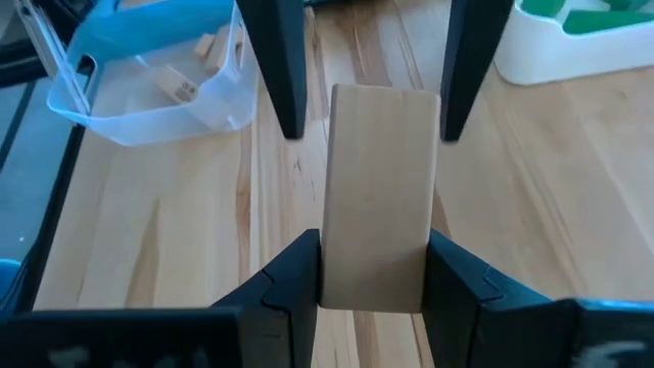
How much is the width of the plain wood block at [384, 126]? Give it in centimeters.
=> 2.8
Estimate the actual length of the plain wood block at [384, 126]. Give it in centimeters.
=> 6.0
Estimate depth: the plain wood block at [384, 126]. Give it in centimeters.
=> 8.9
